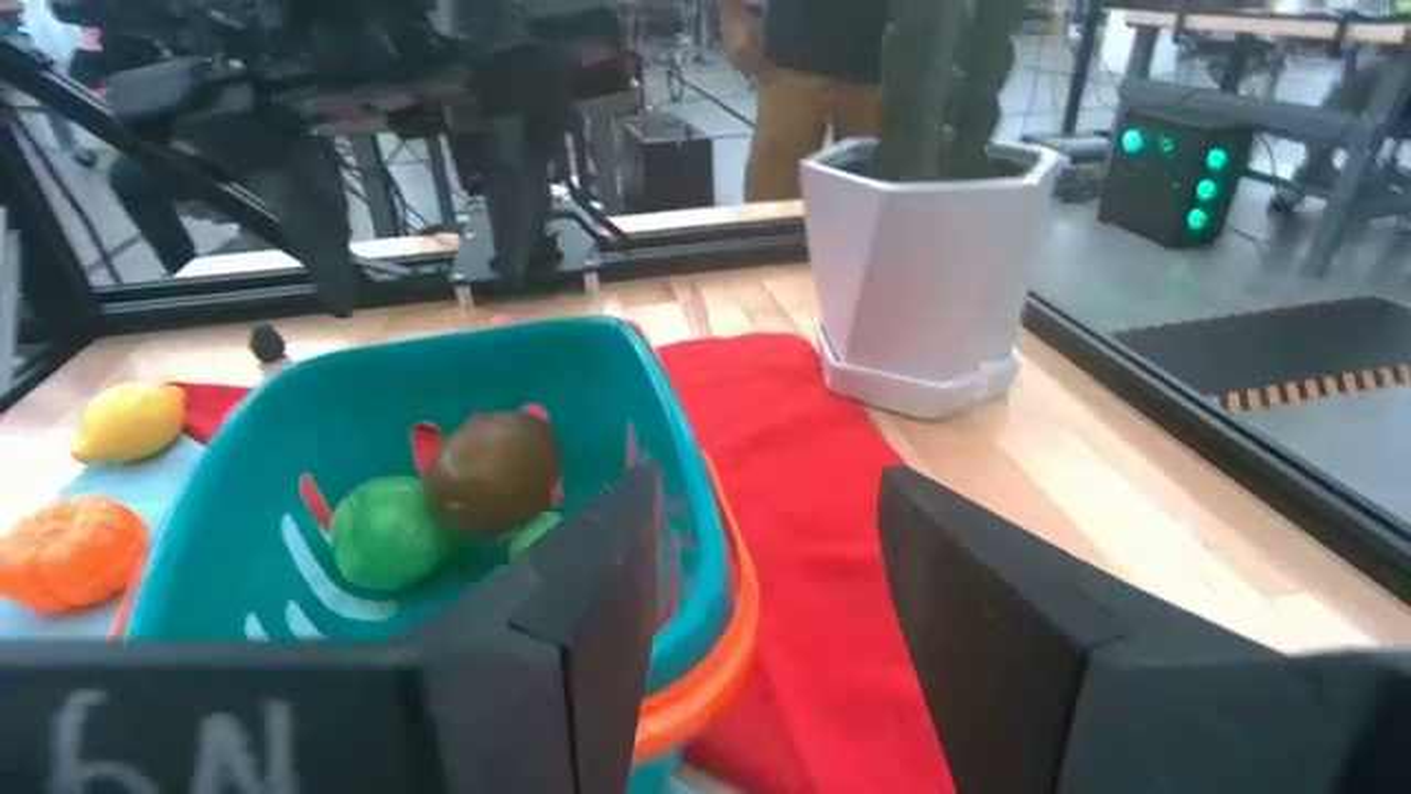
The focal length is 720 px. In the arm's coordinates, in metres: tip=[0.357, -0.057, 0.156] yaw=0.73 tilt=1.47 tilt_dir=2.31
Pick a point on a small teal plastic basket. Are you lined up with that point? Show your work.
Small teal plastic basket: at (243, 583)
Going straight down, the gripper lands: below the picture
Offset right in the picture: about -0.173 m
Offset up in the picture: about 0.100 m
Picture right, in the arm's axes = (cos(yaw), sin(yaw)) = (cos(0.73), sin(0.73)) = (0.745, 0.667)
Picture up, in the arm's axes = (-sin(yaw), cos(yaw)) = (-0.667, 0.745)
Move = offset right * picture right + offset up * picture up = -0.173 * (0.745, 0.667) + 0.100 * (-0.667, 0.745) = (-0.196, -0.041) m
New position = tip + move = (0.357, -0.057) + (-0.196, -0.041) = (0.161, -0.098) m
Length of the move = sqrt((-0.196)^2 + (-0.041)^2) = 0.200 m
Lined up (within 0.02 m)? 0.200 >= 0.02, so no
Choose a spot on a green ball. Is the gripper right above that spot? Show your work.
Green ball: at (389, 539)
Going straight down, the gripper lands: below the picture
Offset right in the picture: about -0.144 m
Offset up in the picture: about 0.145 m
Picture right, in the arm's axes = (cos(yaw), sin(yaw)) = (cos(0.73), sin(0.73)) = (0.745, 0.667)
Picture up, in the arm's axes = (-sin(yaw), cos(yaw)) = (-0.667, 0.745)
Move = offset right * picture right + offset up * picture up = -0.144 * (0.745, 0.667) + 0.145 * (-0.667, 0.745) = (-0.204, 0.012) m
New position = tip + move = (0.357, -0.057) + (-0.204, 0.012) = (0.153, -0.045) m
Length of the move = sqrt((-0.204)^2 + 0.012^2) = 0.204 m
Lined up (within 0.02 m)? 0.204 >= 0.02, so no
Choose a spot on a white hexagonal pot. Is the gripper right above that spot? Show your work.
White hexagonal pot: at (922, 245)
Going straight down, the gripper lands: below the picture
Offset right in the picture: about 0.103 m
Offset up in the picture: about 0.284 m
Picture right, in the arm's axes = (cos(yaw), sin(yaw)) = (cos(0.73), sin(0.73)) = (0.745, 0.667)
Picture up, in the arm's axes = (-sin(yaw), cos(yaw)) = (-0.667, 0.745)
Move = offset right * picture right + offset up * picture up = 0.103 * (0.745, 0.667) + 0.284 * (-0.667, 0.745) = (-0.113, 0.280) m
New position = tip + move = (0.357, -0.057) + (-0.113, 0.280) = (0.244, 0.223) m
Length of the move = sqrt((-0.113)^2 + 0.280^2) = 0.302 m
Lined up (within 0.02 m)? 0.302 >= 0.02, so no
